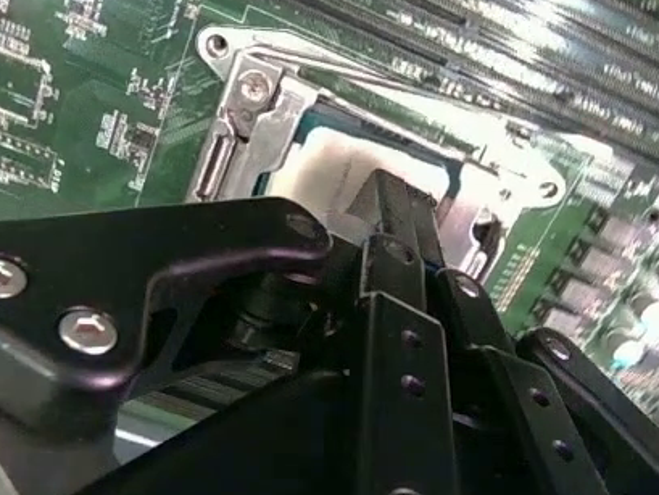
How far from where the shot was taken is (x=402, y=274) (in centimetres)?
12.0

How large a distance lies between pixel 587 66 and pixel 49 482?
14.8 cm

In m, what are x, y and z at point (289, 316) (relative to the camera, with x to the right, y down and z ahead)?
(-0.007, 0.012, 0.114)

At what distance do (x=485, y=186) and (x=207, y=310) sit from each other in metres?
0.088

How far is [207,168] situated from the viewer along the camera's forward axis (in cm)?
16.6

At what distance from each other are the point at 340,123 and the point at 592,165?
0.225 feet

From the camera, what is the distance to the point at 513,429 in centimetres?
9.0

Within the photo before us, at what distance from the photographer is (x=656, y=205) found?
6.84 inches

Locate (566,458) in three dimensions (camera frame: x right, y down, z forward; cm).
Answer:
(3.3, 2.9, 8.8)

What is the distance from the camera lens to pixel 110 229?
0.091 m

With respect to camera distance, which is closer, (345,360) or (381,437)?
(381,437)

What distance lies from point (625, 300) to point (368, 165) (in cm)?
8.9

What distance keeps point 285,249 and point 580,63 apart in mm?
97

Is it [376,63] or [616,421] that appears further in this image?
[376,63]

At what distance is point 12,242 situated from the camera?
3.12 inches

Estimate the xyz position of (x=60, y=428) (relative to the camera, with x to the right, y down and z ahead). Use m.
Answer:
(-0.030, 0.020, 0.071)

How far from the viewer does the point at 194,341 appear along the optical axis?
10.8cm

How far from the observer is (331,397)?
87mm

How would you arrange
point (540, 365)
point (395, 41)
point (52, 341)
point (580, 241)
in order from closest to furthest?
point (52, 341) < point (540, 365) < point (395, 41) < point (580, 241)

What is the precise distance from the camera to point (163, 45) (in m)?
0.159

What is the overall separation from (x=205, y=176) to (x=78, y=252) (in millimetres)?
85

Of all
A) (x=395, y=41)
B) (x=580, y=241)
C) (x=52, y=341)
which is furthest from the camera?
(x=580, y=241)

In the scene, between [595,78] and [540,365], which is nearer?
[540,365]
